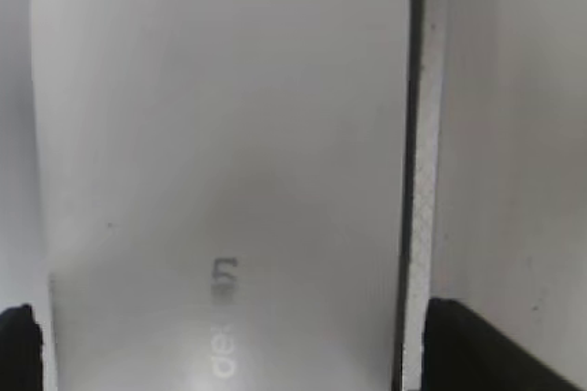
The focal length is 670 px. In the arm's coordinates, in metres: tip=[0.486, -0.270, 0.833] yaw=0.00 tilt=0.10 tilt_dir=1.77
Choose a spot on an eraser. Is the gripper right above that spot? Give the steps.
Eraser: at (219, 178)
Spot straight below the gripper: (229, 349)
Offset right in the image ≈ -0.002 m
Offset up in the image ≈ 0.032 m
Image right, in the arm's axes = (cos(yaw), sin(yaw)) = (cos(0.00), sin(0.00)) = (1.000, 0.000)
Image up, in the arm's axes = (-sin(yaw), cos(yaw)) = (0.000, 1.000)
Move = offset right · image right + offset up · image up = -0.002 · (1.000, 0.000) + 0.032 · (0.000, 1.000) = (-0.002, 0.032) m
Target = tip + move = (0.486, -0.270) + (-0.002, 0.032) = (0.484, -0.238) m
Length of the move = √((-0.002)² + 0.032²) = 0.032 m
Lined up (within 0.02 m)? 0.032 ≥ 0.02, so no
